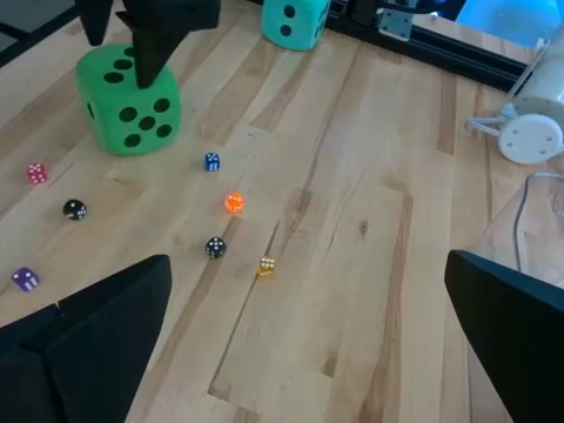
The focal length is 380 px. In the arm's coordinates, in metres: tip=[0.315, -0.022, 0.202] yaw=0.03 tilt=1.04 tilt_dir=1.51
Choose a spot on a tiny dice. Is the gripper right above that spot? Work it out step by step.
Tiny dice: pixel (37, 169)
Going straight down, the gripper lands at: (250, 418)
Offset right in the picture ≈ -0.208 m
Offset up in the picture ≈ 0.190 m
Picture right, in the arm's axes = (cos(yaw), sin(yaw)) = (cos(0.03), sin(0.03)) = (1.000, 0.030)
Picture up, in the arm's axes = (-sin(yaw), cos(yaw)) = (-0.030, 1.000)
Move = offset right × picture right + offset up × picture up = -0.208 × (1.000, 0.030) + 0.190 × (-0.030, 1.000) = (-0.214, 0.184) m
Goal = tip + move = (0.315, -0.022) + (-0.214, 0.184) = (0.101, 0.162) m
Distance to move = √((-0.214)² + 0.184²) = 0.282 m
Lined up (within 0.02 m)? 0.282 ≥ 0.02, so no
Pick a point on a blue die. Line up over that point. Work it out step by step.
Blue die: pixel (210, 158)
Going straight down, the gripper lands at: (250, 418)
Offset right in the picture ≈ -0.055 m
Offset up in the picture ≈ 0.234 m
Picture right, in the arm's axes = (cos(yaw), sin(yaw)) = (cos(0.03), sin(0.03)) = (1.000, 0.030)
Picture up, in the arm's axes = (-sin(yaw), cos(yaw)) = (-0.030, 1.000)
Move = offset right × picture right + offset up × picture up = -0.055 × (1.000, 0.030) + 0.234 × (-0.030, 1.000) = (-0.062, 0.232) m
Goal = tip + move = (0.315, -0.022) + (-0.062, 0.232) = (0.253, 0.210) m
Distance to move = √((-0.062)² + 0.232²) = 0.240 m
Lined up already (within 0.02 m)? 0.240 ≥ 0.02, so no
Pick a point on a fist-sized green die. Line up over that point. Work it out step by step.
Fist-sized green die: pixel (133, 113)
Going straight down, the gripper lands at: (250, 418)
Offset right in the picture ≈ -0.125 m
Offset up in the picture ≈ 0.229 m
Picture right, in the arm's axes = (cos(yaw), sin(yaw)) = (cos(0.03), sin(0.03)) = (1.000, 0.030)
Picture up, in the arm's axes = (-sin(yaw), cos(yaw)) = (-0.030, 1.000)
Move = offset right × picture right + offset up × picture up = -0.125 × (1.000, 0.030) + 0.229 × (-0.030, 1.000) = (-0.132, 0.225) m
Goal = tip + move = (0.315, -0.022) + (-0.132, 0.225) = (0.183, 0.203) m
Distance to move = √((-0.132)² + 0.225²) = 0.261 m
Lined up already (within 0.02 m)? 0.261 ≥ 0.02, so no
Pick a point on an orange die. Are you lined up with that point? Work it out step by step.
Orange die: pixel (234, 200)
Going straight down, the gripper lands at: (250, 418)
Offset right in the picture ≈ -0.027 m
Offset up in the picture ≈ 0.183 m
Picture right, in the arm's axes = (cos(yaw), sin(yaw)) = (cos(0.03), sin(0.03)) = (1.000, 0.030)
Picture up, in the arm's axes = (-sin(yaw), cos(yaw)) = (-0.030, 1.000)
Move = offset right × picture right + offset up × picture up = -0.027 × (1.000, 0.030) + 0.183 × (-0.030, 1.000) = (-0.032, 0.182) m
Goal = tip + move = (0.315, -0.022) + (-0.032, 0.182) = (0.283, 0.160) m
Distance to move = √((-0.032)² + 0.182²) = 0.185 m
Lined up (within 0.02 m)? 0.185 ≥ 0.02, so no
